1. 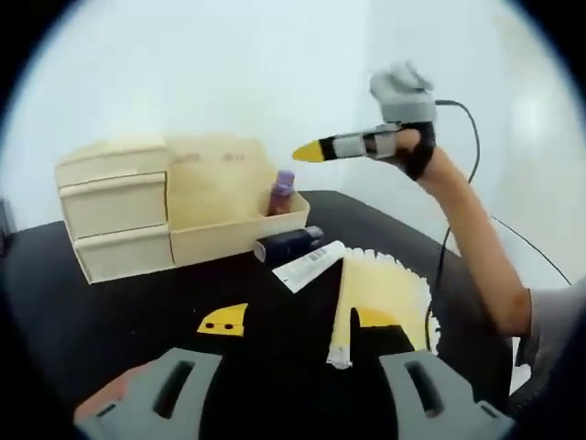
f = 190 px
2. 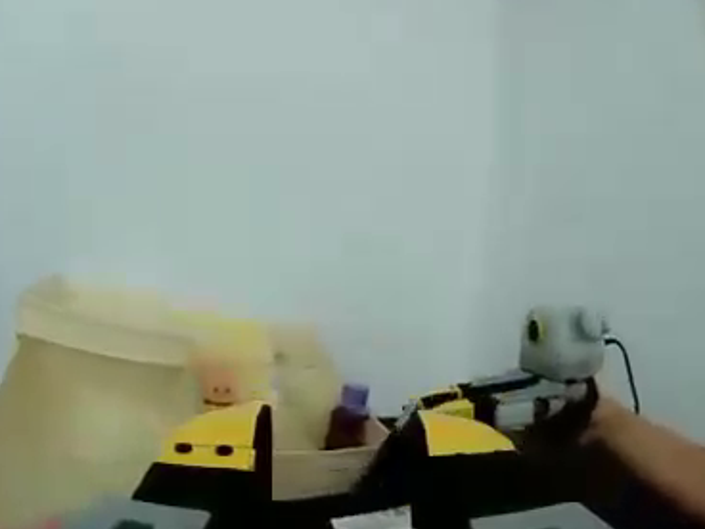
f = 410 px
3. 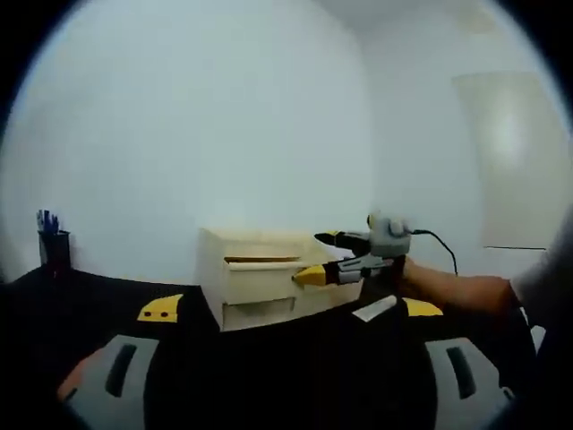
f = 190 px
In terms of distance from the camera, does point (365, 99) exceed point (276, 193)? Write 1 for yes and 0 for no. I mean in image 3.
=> 1
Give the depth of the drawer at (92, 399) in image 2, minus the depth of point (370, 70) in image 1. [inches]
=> -9.6 inches.
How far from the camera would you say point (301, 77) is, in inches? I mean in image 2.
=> 22.1 inches.
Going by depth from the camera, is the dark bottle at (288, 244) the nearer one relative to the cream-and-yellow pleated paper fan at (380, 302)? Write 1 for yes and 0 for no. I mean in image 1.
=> 0
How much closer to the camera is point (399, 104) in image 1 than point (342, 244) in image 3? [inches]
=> 8.2 inches.
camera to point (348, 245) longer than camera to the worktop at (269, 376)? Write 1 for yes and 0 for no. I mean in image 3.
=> 1
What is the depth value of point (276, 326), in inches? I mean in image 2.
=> 21.5 inches.
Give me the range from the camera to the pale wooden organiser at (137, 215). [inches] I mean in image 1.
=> 5.9 inches.
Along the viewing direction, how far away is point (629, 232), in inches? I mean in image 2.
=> 21.3 inches.
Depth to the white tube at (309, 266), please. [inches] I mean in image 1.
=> 9.9 inches.
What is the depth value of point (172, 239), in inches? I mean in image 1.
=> 7.4 inches.
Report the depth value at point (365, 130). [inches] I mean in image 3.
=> 30.5 inches.
